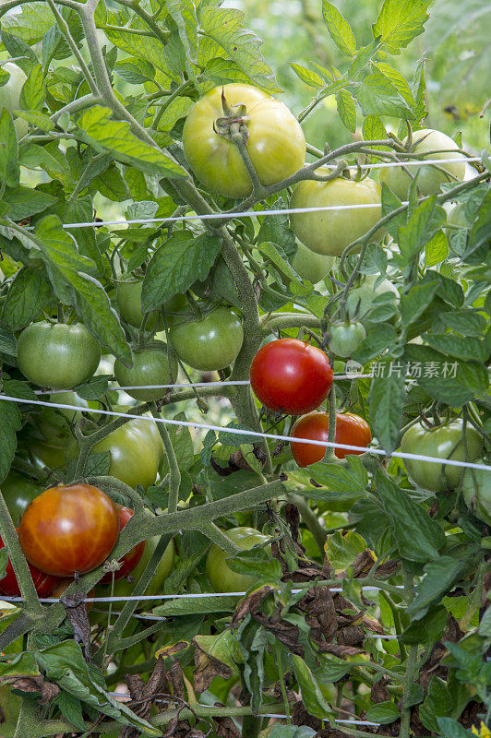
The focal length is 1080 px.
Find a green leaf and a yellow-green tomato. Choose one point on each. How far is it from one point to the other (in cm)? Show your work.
Green leaf: at (78, 285), depth ≈ 70.8 cm
Yellow-green tomato: at (261, 142), depth ≈ 68.8 cm
Difference across the image ≈ 15.0 cm
Depth difference = 70.8 − 68.8 = 2.0 cm
Total distance = √(difference across the image² + depth difference²) = √(15.0² + 2.0²) = 15.1 cm
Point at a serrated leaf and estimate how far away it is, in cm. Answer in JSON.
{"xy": [125, 143], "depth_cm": 65.8}
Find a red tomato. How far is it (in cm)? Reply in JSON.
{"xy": [69, 529], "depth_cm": 77.5}
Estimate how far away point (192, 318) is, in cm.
80.1
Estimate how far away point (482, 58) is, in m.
0.577
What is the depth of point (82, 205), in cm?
76.4
